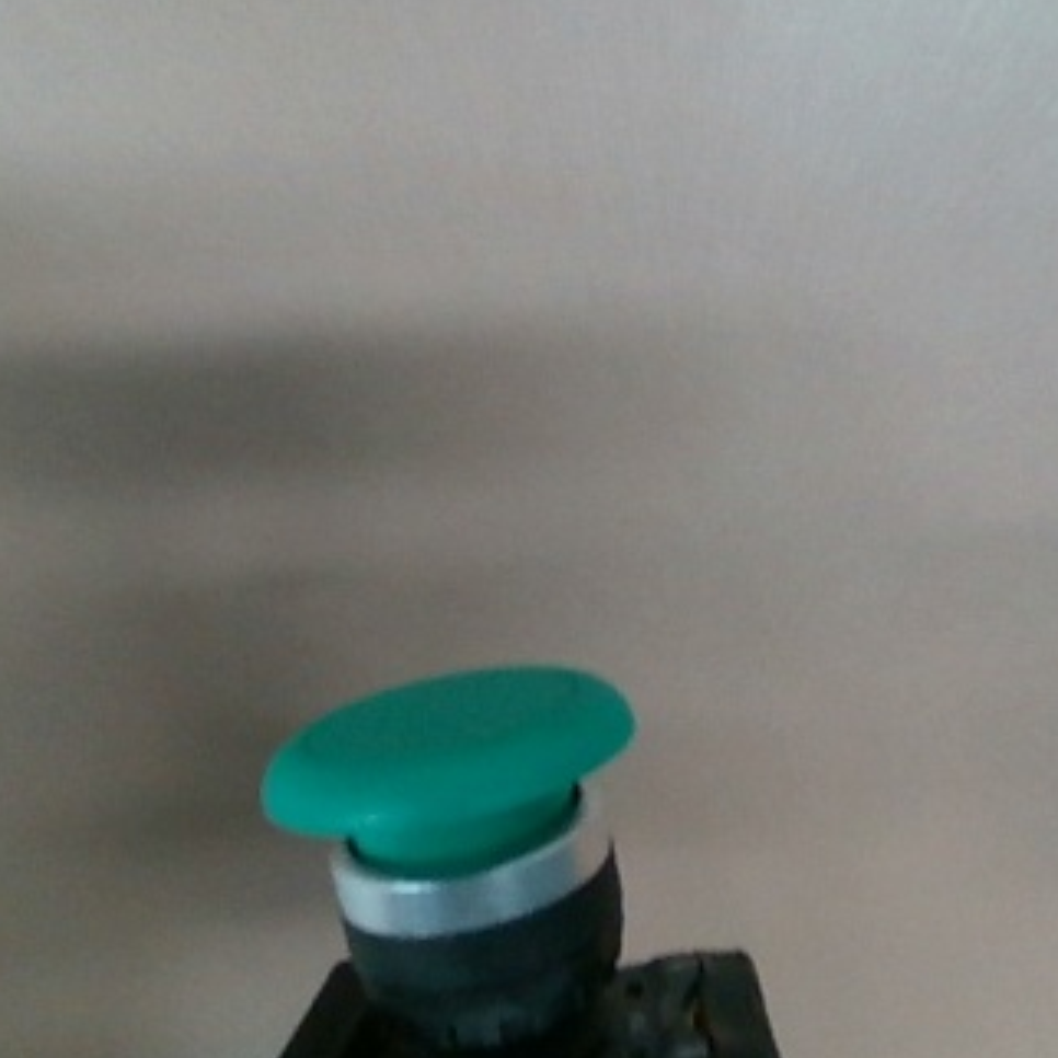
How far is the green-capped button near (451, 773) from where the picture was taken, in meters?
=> I'd estimate 0.120 meters.
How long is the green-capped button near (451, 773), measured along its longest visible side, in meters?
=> 0.037 meters.
